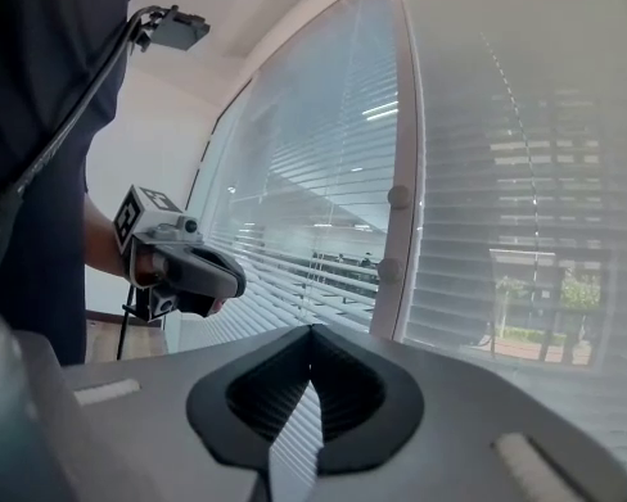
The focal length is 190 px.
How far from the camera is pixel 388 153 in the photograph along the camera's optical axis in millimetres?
277

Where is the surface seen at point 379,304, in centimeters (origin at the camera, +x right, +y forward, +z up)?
(8.1, 23.1, -6.7)

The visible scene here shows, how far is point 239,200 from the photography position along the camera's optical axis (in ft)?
2.225

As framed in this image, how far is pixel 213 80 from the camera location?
1.481 meters

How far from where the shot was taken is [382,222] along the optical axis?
0.274 metres

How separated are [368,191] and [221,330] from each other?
62.0 centimetres

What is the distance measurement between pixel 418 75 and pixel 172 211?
1.430 ft

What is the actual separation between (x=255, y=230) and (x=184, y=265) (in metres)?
0.404

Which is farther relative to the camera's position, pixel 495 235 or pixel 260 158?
pixel 260 158

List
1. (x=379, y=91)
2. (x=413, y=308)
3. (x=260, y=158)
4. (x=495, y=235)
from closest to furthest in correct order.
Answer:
(x=495, y=235) → (x=413, y=308) → (x=379, y=91) → (x=260, y=158)

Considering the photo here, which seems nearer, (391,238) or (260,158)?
(391,238)

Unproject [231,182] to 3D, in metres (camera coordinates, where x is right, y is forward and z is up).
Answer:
(-0.355, 0.775, 0.291)

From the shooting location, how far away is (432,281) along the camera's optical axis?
8.00 inches

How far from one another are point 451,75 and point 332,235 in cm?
34.2

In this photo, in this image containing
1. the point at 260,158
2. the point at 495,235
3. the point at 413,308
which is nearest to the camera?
the point at 495,235

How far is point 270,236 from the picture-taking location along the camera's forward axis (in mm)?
498

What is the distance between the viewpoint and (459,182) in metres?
0.192

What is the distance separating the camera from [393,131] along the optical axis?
10.69 inches

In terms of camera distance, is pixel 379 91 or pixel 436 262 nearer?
pixel 436 262

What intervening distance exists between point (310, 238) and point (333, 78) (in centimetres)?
46.0

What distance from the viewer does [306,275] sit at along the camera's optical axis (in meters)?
0.382

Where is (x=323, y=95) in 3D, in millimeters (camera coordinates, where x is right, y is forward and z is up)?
(27, 445, 432)

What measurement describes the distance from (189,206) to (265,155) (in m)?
1.284
